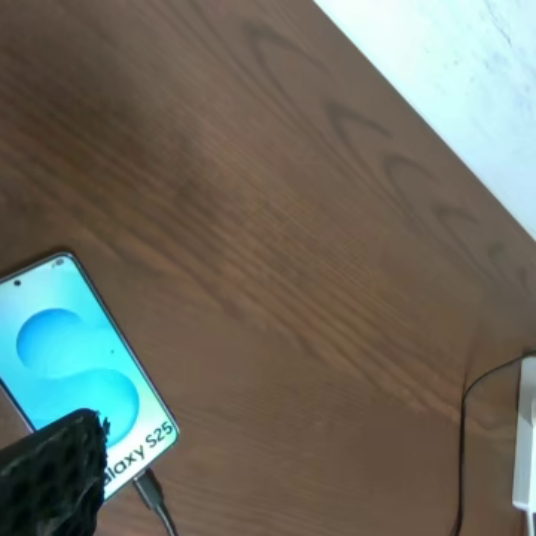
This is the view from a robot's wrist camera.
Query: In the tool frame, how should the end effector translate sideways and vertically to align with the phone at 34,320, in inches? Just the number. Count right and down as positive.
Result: [-6.6, 3.0]
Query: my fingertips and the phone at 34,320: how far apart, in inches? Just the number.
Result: 9.8
